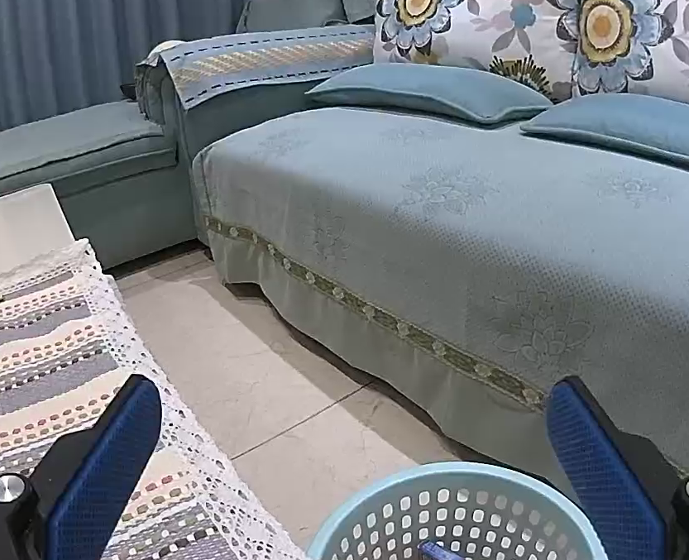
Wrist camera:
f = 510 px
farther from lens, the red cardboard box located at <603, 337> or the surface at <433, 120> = no red cardboard box in view
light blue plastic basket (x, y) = <352, 519>
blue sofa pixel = <567, 241>
